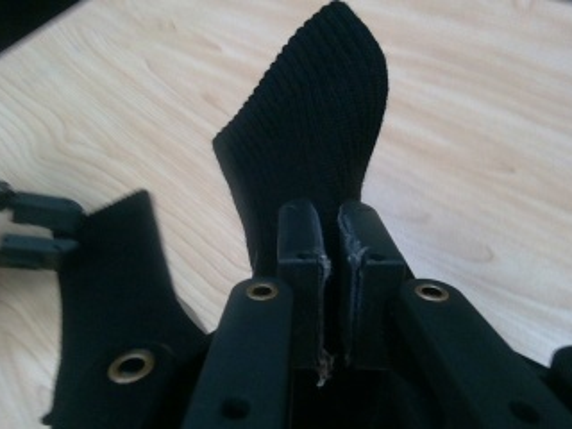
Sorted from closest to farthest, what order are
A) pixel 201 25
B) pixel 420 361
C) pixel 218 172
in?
pixel 420 361
pixel 218 172
pixel 201 25

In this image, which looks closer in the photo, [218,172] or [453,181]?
[453,181]

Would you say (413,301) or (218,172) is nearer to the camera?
(413,301)

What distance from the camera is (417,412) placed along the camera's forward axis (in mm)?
61

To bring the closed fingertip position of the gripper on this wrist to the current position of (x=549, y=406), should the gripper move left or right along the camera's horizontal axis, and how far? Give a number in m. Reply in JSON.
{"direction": "right", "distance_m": 0.023}

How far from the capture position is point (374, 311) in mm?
79

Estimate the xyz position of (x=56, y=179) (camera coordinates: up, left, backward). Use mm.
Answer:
(28, 187, -315)

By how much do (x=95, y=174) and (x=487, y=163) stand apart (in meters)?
0.290

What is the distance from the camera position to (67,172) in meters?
0.317

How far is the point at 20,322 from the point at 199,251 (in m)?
0.124

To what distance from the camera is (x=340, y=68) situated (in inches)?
3.94

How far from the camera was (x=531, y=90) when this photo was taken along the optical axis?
0.281m

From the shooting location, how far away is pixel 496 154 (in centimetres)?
25.7

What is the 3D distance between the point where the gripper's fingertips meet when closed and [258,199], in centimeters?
2.3

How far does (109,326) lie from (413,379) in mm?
218

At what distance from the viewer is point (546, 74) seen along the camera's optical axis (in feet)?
0.943

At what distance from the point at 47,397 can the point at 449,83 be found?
0.343m

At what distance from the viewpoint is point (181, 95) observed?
0.344 m

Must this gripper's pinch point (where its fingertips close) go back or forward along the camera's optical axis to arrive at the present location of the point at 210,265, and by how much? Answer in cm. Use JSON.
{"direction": "forward", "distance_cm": 13.6}

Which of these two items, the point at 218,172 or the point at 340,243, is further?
the point at 218,172

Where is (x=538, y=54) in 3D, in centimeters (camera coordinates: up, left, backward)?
(12.4, -19.6, -30.0)

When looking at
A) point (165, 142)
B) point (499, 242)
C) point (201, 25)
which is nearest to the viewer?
point (499, 242)

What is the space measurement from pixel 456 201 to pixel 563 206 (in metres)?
0.060

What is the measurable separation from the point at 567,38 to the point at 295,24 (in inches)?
8.95

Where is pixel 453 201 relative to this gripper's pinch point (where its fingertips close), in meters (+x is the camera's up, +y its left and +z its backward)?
(0.015, -0.096, -0.132)

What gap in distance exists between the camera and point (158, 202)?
283 mm

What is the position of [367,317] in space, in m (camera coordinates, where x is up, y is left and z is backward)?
(-0.021, -0.017, -0.079)
